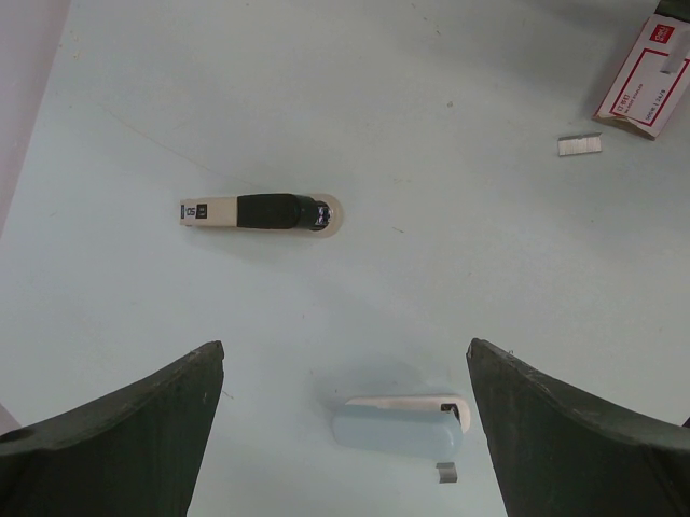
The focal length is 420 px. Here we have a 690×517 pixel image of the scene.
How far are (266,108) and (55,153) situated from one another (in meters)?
0.279

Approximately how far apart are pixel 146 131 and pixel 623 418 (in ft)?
1.502

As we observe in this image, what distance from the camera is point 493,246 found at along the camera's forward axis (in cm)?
31.2

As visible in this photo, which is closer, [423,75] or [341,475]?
[423,75]

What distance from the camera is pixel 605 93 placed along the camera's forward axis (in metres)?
0.280

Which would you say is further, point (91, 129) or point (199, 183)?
point (91, 129)

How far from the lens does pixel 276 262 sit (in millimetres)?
376

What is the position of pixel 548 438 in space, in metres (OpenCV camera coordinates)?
(0.042, 0.038, 0.089)

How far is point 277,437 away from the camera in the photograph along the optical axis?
15.17 inches

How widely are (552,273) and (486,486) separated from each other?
0.565 feet

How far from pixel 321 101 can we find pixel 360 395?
25.0 cm

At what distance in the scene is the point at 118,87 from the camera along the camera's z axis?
1.421 ft

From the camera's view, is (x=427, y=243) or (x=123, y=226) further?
(x=123, y=226)

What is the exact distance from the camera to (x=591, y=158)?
286 mm

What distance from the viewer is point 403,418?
0.296m

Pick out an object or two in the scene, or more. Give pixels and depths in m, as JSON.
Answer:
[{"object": "stapler", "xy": [253, 211], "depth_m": 0.322}]

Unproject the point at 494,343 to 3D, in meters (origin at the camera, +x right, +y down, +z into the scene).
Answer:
(0.109, 0.061, 0.315)

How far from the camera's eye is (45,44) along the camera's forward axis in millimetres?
464
